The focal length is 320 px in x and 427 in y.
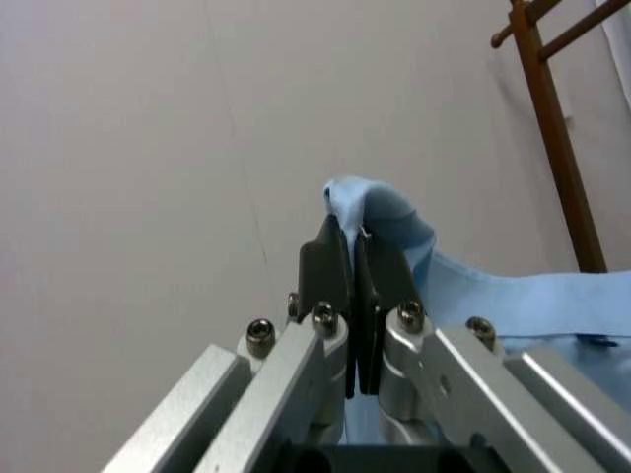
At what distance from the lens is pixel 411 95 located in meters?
0.752

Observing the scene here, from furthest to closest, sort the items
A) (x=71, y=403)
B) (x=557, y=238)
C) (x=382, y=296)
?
(x=557, y=238) > (x=71, y=403) > (x=382, y=296)

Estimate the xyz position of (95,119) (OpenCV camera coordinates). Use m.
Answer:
(-0.401, -0.166, 0.587)

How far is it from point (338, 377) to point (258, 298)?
0.522 m

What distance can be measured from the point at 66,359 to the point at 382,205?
602 mm

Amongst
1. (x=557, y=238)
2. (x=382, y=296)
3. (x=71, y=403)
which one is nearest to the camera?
(x=382, y=296)

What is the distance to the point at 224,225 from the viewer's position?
2.020 ft

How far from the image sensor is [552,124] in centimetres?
80.1

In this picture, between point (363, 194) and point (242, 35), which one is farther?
point (242, 35)

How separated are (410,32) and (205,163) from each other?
541mm

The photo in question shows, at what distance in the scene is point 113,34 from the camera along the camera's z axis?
0.610 meters

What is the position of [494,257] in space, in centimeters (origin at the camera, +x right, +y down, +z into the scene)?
(43.3, 3.3, 75.1)

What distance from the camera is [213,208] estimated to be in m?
0.615

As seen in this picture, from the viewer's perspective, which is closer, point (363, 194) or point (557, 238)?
point (363, 194)

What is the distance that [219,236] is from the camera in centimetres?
61.0

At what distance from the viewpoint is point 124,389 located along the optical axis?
0.535 m

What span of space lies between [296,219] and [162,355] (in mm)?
306

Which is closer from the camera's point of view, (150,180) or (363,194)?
(363,194)

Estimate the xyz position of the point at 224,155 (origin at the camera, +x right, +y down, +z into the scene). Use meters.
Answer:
(-0.173, -0.125, 0.632)

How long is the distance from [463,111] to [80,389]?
90.4cm

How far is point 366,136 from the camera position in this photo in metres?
0.710

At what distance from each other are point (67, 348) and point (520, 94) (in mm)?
1087

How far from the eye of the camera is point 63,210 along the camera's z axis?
1.834ft
